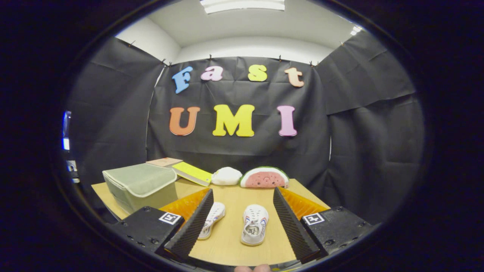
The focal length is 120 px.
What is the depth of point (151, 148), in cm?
94.6
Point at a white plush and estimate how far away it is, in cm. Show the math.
Position in the image: (226, 176)
Opposite edges: (211, 176), (242, 176)
Span in pixels = 242 - 211 = 31 px
True span: about 18.0 cm
Depth = focal length * true span / span in pixels = 120 * 18.0 / 31 = 69.7 cm
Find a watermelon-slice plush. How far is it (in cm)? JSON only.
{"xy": [264, 178], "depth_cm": 64.8}
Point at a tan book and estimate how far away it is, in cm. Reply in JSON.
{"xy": [164, 162], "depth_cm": 67.4}
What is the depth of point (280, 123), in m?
0.962
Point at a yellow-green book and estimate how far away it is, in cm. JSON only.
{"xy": [193, 173], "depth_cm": 66.2}
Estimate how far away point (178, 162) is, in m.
0.724
